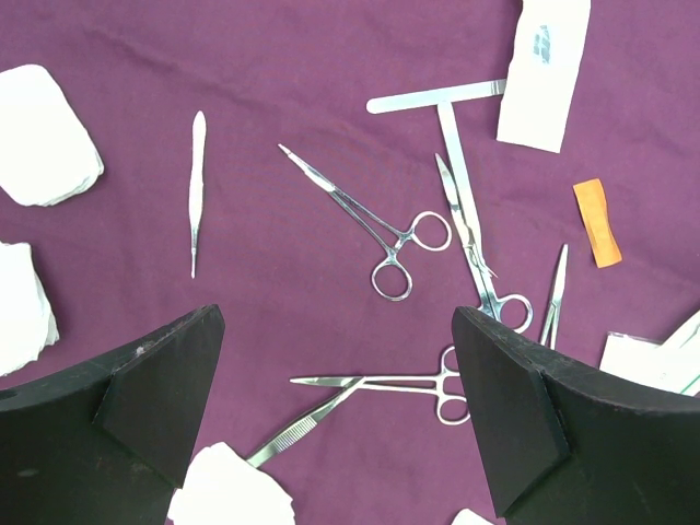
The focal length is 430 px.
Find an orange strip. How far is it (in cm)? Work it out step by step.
Pixel: (596, 221)
Edges: (586, 182), (610, 265)
Apparent span = √((610 − 586)² + (265 − 182)²) = 86 px
Actual span ≈ 6.1 cm
Depth = focal length × actual span ÷ apparent span = 430 × 6.1 ÷ 86 = 30.5 cm
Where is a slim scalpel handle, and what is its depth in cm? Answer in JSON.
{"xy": [196, 193], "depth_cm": 26.3}
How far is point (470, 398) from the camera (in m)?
0.129
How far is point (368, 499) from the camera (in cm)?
29.9
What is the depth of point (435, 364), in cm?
29.4
